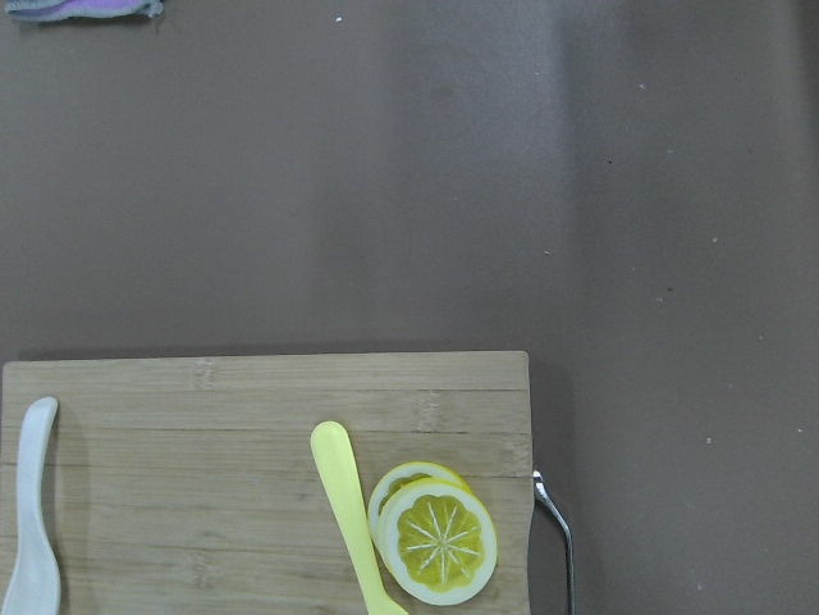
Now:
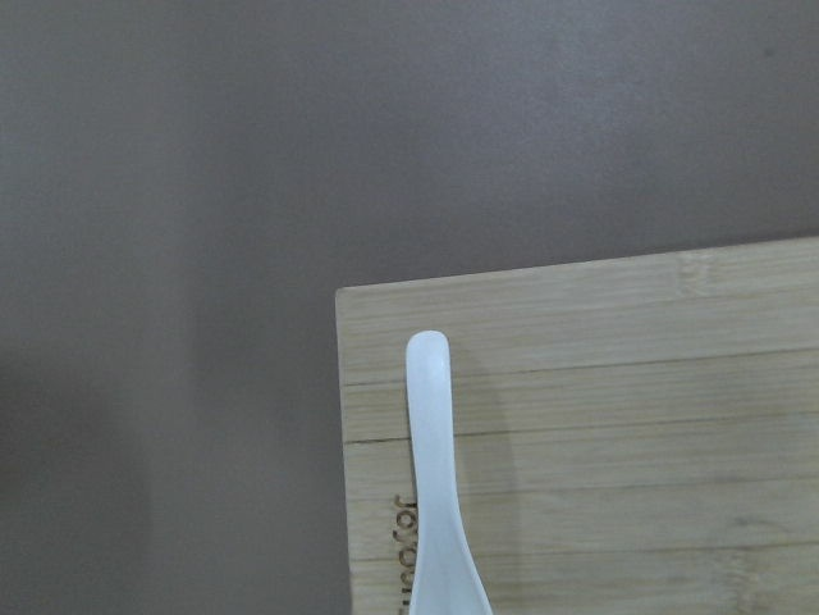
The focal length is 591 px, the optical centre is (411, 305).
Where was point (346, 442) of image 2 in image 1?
[2, 463]
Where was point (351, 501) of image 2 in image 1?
[1, 500]
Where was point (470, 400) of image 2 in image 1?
[69, 443]
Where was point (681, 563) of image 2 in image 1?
[172, 555]
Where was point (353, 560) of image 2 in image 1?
[0, 535]
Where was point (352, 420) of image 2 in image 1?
[5, 450]
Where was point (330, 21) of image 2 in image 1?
[27, 163]
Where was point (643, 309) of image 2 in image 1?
[171, 394]
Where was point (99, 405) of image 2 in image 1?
out of view
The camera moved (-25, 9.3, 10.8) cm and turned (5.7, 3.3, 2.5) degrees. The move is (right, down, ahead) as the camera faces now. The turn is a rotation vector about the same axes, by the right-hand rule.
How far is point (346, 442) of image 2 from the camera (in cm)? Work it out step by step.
Match in image 1: (2, 463)
Lens distortion: small
Corrected for the turn = (2, 463) rotated by (-5.7, -3.3, -2.5) degrees = (-57, 557)
Disparity in x = -57 − 346 = -403 px
Pixels from centre = -57 − 411 = -468 px
Depth = (focal length × move right − pixels from centre × move ahead) ÷ disparity = (591 × (-25) − (-468) × 10.8) ÷ (-403) = (-14775 − (-5054.4)) ÷ (-403) = -9720.6 ÷ (-403) = 24.1 cm
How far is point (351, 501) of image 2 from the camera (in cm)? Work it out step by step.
Match in image 1: (1, 500)
Lens distortion: small
Corrected for the turn = (1, 500) rotated by (-5.7, -3.3, -2.5) degrees = (-59, 598)
Disparity in x = -59 − 351 = -410 px
Pixels from centre = -59 − 411 = -470 px
Depth = (focal length × move right − pixels from centre × move ahead) ÷ disparity = (591 × (-25) − (-470) × 10.8) ÷ (-410) = (-14775 − (-5076)) ÷ (-410) = -9699 ÷ (-410) = 23.7 cm
